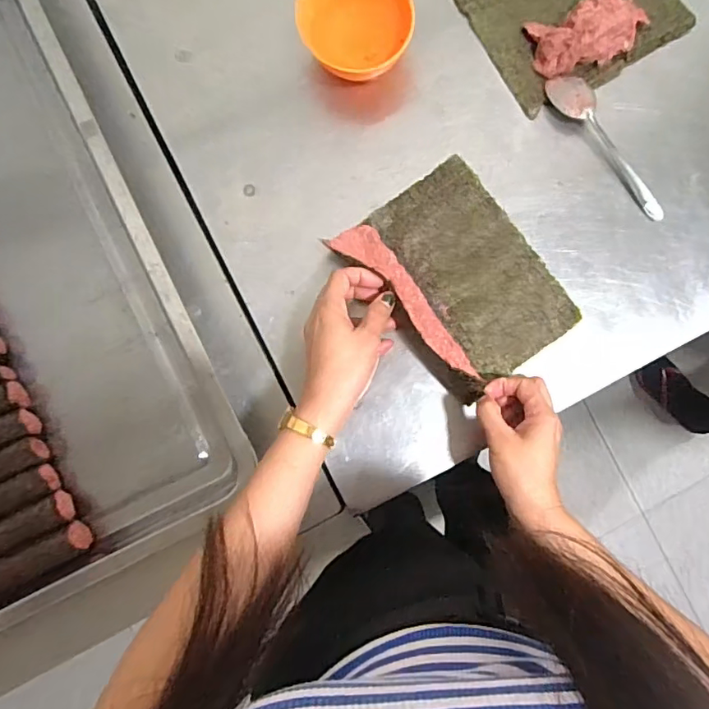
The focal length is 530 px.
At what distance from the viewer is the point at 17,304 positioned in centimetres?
54.3

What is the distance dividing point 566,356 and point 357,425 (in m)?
0.205

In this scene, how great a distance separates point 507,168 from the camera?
0.499m

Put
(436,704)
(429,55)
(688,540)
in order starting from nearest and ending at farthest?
(436,704)
(429,55)
(688,540)

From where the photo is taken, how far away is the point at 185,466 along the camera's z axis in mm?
501

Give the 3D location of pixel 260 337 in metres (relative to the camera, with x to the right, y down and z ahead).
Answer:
(-0.082, -0.017, 0.497)

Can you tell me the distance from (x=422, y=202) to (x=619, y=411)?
3.213ft

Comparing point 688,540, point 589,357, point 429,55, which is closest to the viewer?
point 589,357

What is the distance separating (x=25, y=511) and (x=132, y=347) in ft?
0.525

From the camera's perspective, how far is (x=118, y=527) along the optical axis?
50.8 cm

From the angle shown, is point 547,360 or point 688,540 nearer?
point 547,360

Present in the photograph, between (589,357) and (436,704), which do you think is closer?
(436,704)

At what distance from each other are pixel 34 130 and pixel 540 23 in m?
0.490

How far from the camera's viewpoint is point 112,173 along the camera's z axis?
47.0 cm

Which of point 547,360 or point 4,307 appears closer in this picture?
point 547,360

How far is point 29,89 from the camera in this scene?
516mm

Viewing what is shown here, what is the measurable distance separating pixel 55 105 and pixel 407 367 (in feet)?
1.298

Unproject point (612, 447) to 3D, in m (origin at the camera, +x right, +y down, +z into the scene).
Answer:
(0.642, 0.228, 1.229)

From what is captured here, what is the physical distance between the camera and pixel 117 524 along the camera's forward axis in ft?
1.667

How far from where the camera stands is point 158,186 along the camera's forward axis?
1.702ft

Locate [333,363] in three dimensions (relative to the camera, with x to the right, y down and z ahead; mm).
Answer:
(-14, 6, 409)

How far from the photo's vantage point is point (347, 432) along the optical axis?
0.483 metres

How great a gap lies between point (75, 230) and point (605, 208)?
1.636 feet
